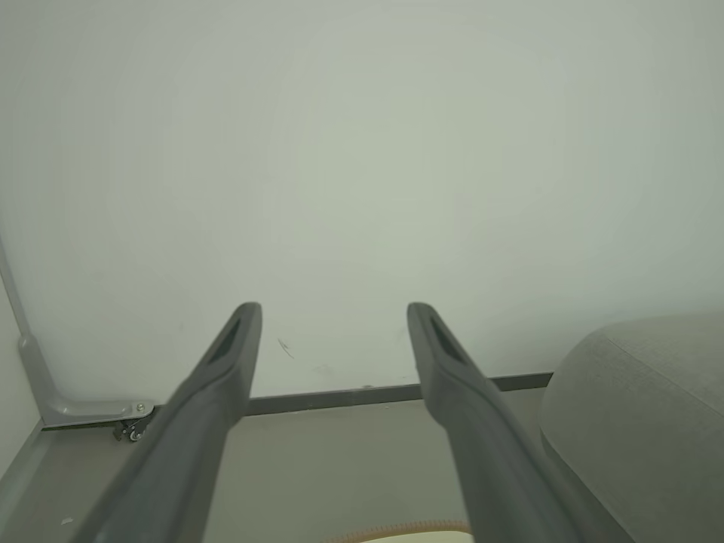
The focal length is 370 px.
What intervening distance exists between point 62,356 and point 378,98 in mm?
803

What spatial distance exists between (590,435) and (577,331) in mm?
424

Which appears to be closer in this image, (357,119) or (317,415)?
(357,119)

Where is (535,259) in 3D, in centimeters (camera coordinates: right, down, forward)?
(39.5, -2.6, 85.5)

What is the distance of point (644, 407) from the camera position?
523 mm

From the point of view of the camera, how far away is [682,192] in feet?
2.82

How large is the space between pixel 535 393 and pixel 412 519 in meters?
0.53

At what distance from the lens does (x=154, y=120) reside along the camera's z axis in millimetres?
605

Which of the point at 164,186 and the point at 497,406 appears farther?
the point at 164,186

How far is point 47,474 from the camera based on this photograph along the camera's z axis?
2.093 feet

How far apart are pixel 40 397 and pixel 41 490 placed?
0.17m

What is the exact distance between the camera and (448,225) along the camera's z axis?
78.1 cm

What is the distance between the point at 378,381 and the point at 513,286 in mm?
396

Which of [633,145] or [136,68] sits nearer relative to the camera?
[136,68]

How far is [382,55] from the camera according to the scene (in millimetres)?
641

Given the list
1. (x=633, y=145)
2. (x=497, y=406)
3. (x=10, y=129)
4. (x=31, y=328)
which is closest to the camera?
(x=497, y=406)

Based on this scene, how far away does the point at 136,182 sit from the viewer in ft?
2.06

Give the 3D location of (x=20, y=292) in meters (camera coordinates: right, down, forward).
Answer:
(-0.645, 0.039, 0.637)

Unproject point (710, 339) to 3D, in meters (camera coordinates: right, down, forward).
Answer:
(0.533, 0.104, 0.558)

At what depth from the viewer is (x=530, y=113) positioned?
0.72 meters

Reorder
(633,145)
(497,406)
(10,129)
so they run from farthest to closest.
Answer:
(633,145) > (10,129) > (497,406)

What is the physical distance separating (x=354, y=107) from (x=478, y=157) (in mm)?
262

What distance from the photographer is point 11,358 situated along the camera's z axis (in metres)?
0.60
